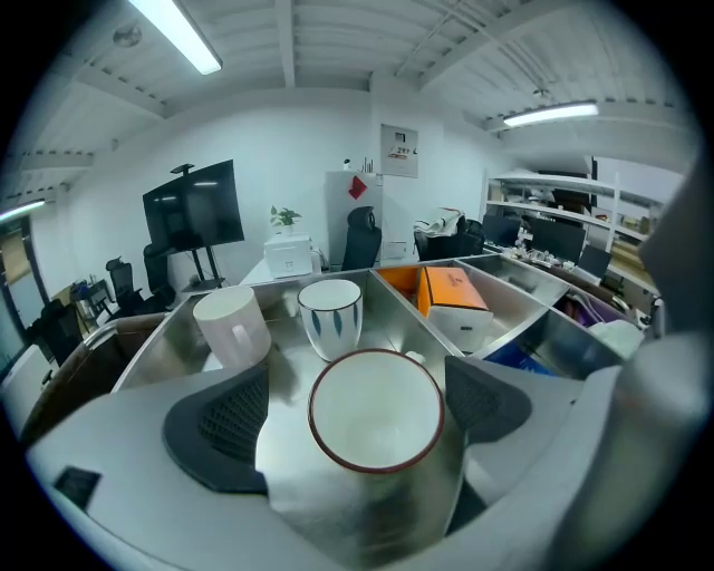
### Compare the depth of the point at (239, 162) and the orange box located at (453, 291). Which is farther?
the point at (239, 162)

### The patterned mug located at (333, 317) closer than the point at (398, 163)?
yes

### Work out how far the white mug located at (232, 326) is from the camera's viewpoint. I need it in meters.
0.157 meters

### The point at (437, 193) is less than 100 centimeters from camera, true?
no

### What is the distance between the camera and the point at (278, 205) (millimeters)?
1652 millimeters

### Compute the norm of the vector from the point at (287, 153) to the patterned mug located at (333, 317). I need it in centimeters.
204.8 centimeters

